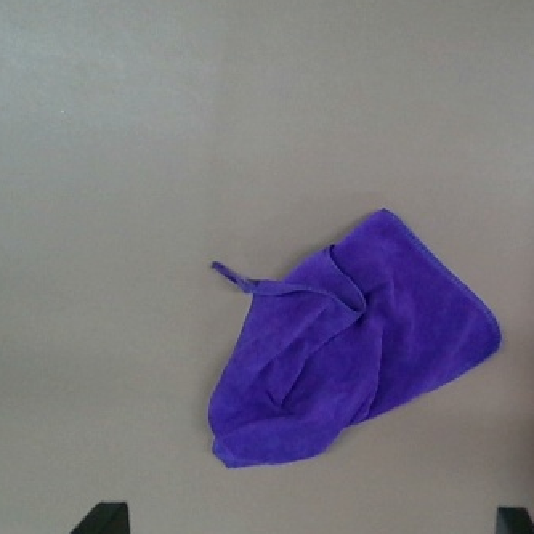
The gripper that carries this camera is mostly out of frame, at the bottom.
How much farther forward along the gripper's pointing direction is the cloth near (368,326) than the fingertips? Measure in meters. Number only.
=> 0.36
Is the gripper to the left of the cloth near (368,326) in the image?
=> Yes.
